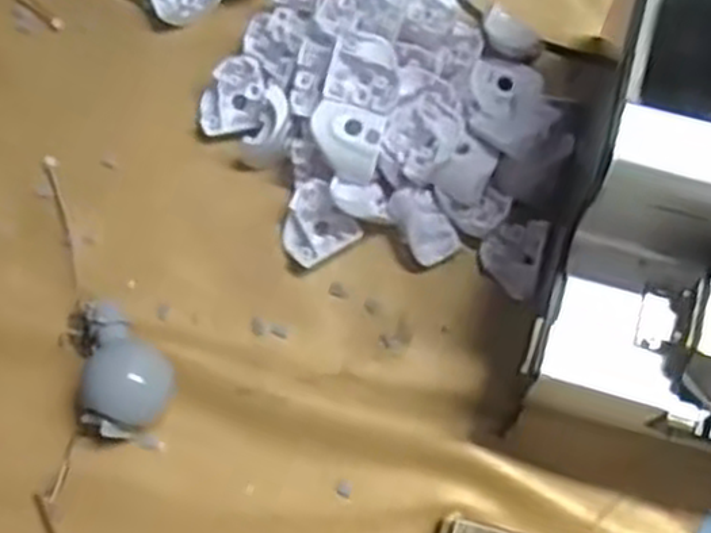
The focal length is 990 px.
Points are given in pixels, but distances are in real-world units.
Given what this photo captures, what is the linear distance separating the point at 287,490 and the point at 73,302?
12.5cm

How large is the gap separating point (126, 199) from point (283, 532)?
0.539 ft

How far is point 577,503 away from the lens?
405 millimetres

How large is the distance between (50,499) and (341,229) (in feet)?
0.544

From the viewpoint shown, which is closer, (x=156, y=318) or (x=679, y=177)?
(x=679, y=177)

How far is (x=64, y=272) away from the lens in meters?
0.442

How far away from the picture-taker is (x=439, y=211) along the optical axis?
44.3 cm

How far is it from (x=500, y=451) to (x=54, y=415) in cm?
18.9

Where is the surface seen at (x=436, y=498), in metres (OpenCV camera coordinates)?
(0.033, 0.095, 0.407)

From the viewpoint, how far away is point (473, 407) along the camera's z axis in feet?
1.375

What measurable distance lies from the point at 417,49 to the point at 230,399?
17.8 centimetres

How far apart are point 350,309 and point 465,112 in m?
0.100

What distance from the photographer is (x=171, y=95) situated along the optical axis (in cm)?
46.8

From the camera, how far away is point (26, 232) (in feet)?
1.474

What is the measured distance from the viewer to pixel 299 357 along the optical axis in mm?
429

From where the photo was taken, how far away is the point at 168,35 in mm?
477

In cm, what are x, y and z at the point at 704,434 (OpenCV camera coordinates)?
(12.4, 6.0, 34.8)

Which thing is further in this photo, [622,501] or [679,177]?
[622,501]

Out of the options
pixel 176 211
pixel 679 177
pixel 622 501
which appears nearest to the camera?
pixel 679 177

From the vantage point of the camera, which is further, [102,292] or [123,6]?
[123,6]

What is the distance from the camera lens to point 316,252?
1.428 feet

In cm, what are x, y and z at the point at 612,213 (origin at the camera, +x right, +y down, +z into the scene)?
(8.4, -1.7, 32.0)

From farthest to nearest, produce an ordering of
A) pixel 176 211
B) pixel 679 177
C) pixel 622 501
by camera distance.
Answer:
pixel 176 211 → pixel 622 501 → pixel 679 177
